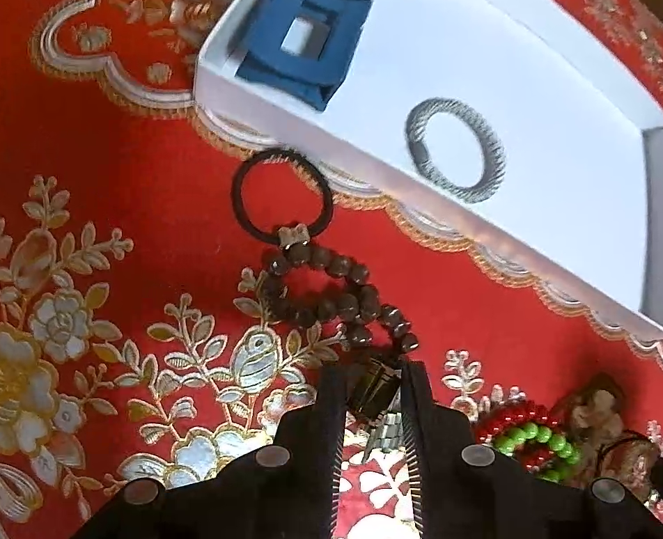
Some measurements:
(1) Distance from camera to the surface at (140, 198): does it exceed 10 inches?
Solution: No
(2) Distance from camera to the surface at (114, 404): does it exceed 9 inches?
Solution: No
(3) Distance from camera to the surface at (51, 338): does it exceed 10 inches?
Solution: No
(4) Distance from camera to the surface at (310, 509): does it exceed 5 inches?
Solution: No
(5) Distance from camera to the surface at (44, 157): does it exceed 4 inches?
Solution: Yes
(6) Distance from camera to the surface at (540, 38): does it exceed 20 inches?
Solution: No
